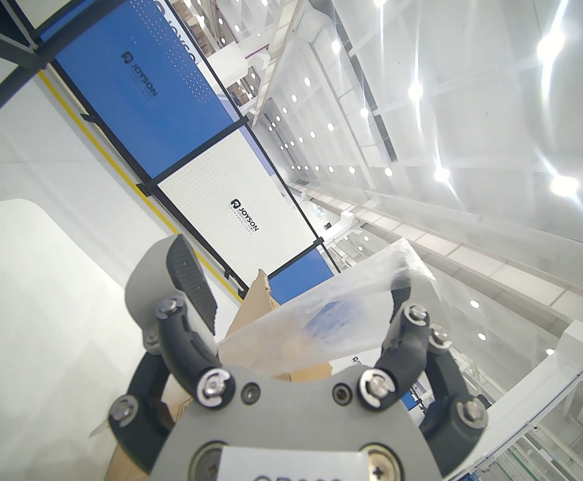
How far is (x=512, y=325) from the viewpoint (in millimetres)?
7155

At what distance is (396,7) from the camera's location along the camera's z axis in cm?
564.0

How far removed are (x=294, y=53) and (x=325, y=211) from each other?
806.9cm

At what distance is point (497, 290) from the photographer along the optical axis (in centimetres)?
755.0

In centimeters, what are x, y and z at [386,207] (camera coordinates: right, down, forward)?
(464.4, -175.5, 1140.9)

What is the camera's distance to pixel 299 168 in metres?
13.773

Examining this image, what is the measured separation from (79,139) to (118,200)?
541 millimetres

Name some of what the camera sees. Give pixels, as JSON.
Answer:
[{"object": "clear plastic bag", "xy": [346, 309]}]

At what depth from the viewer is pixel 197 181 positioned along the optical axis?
2067 mm

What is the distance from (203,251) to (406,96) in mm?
8473

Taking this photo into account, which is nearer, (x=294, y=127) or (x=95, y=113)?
(x=95, y=113)

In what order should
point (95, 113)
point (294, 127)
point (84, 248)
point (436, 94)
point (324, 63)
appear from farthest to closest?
point (294, 127) > point (324, 63) > point (436, 94) > point (95, 113) > point (84, 248)

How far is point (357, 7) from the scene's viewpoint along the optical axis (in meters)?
6.451

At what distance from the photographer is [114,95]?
168.7cm

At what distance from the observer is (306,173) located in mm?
13919

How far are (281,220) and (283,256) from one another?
42.8cm

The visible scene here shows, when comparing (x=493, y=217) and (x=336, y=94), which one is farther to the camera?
(x=336, y=94)

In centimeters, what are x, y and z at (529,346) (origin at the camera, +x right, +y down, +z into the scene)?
(817.3, 377.3, 691.8)
